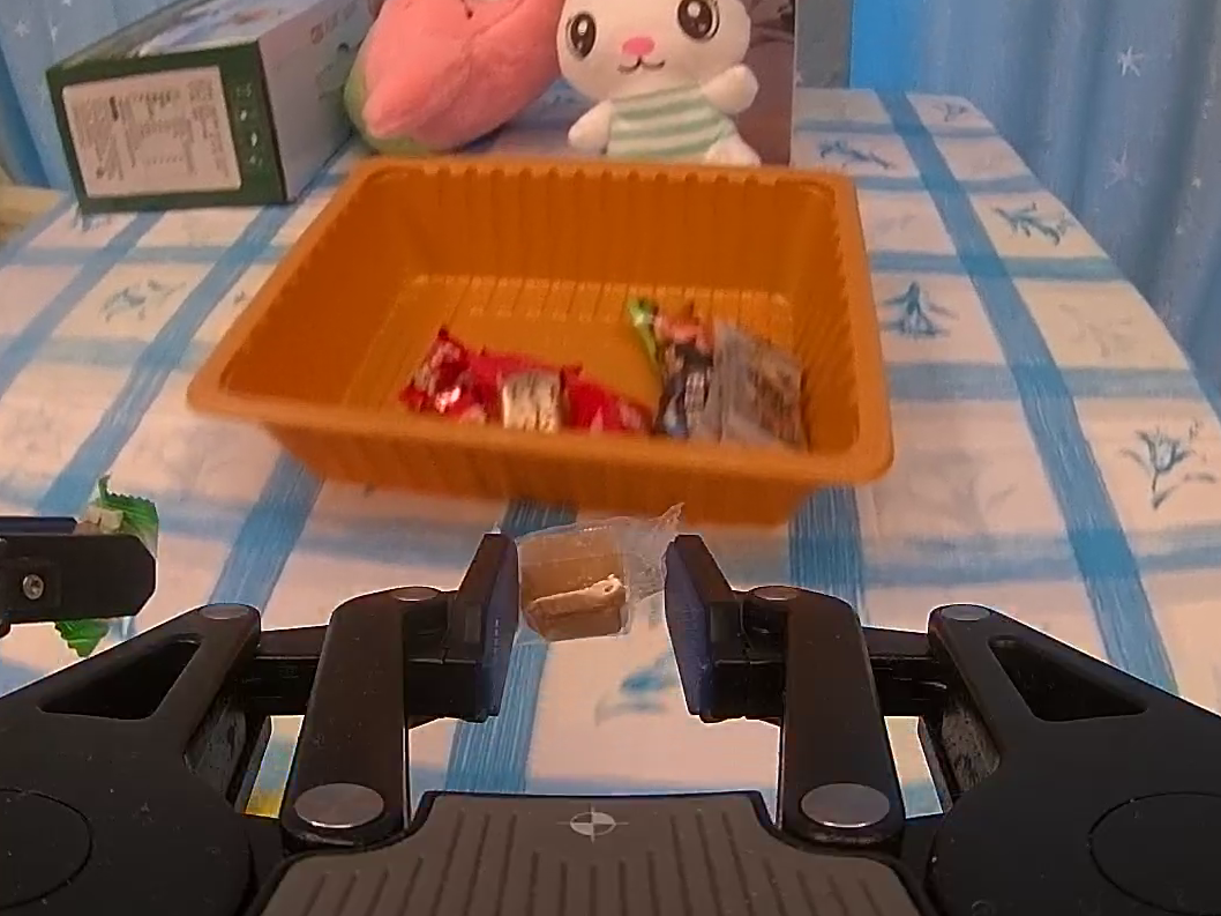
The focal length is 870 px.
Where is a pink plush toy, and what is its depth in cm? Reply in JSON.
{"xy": [455, 53], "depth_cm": 59.2}
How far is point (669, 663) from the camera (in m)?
0.29
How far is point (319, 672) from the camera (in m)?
0.08
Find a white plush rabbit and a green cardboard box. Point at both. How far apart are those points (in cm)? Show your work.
White plush rabbit: at (653, 38), depth ~ 49.6 cm
Green cardboard box: at (211, 101), depth ~ 55.8 cm
Gap across the image ~ 30.9 cm
Depth gap = 55.8 - 49.6 = 6.2 cm
Total distance = sqrt(gap across the image**2 + depth gap**2) = sqrt(30.9**2 + 6.2**2) = 31.5 cm
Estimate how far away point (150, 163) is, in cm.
59.0
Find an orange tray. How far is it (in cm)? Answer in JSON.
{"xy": [525, 257], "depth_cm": 48.3}
